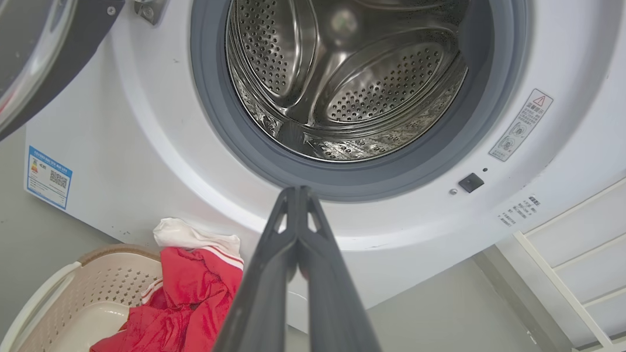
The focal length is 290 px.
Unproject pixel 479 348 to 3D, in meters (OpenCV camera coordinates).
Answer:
(0.609, 0.634, 1.049)

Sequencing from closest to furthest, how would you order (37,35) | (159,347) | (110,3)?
(37,35), (110,3), (159,347)

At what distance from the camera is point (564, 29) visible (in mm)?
261

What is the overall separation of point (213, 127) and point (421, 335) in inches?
35.81

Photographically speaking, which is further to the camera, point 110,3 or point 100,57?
point 100,57

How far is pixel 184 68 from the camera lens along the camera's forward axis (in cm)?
32.2

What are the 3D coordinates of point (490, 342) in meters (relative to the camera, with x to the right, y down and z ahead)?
(0.689, 0.652, 1.116)

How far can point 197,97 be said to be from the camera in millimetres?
341

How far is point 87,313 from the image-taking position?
421 mm

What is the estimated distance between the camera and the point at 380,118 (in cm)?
74.8

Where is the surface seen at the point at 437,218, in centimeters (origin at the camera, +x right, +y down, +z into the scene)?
(17.1, 6.0, 40.4)

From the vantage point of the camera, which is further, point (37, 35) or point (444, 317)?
point (444, 317)

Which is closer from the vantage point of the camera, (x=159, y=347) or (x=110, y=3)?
(x=110, y=3)

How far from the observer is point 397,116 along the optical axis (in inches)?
28.91

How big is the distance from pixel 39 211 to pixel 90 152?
209 mm

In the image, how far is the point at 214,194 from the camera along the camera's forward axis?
418 mm

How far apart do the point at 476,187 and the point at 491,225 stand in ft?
0.187

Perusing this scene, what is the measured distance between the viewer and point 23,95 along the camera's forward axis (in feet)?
0.504

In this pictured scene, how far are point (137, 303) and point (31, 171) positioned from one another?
0.881 ft

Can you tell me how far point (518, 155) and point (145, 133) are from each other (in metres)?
0.452

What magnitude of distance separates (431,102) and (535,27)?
17.04 inches

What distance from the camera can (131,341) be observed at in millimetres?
379

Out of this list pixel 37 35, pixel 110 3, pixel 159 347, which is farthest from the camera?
pixel 159 347
